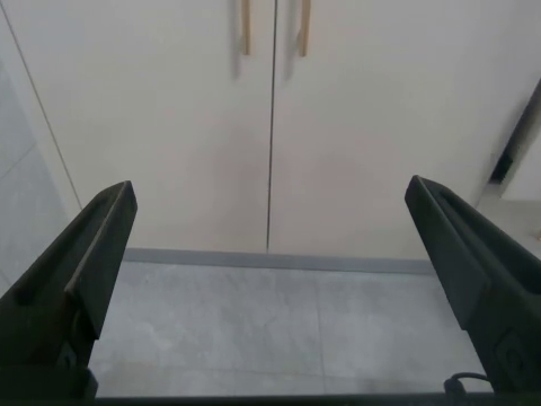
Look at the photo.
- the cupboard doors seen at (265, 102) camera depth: 62 cm
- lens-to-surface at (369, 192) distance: 76 cm
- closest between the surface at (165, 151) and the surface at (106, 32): the surface at (106, 32)
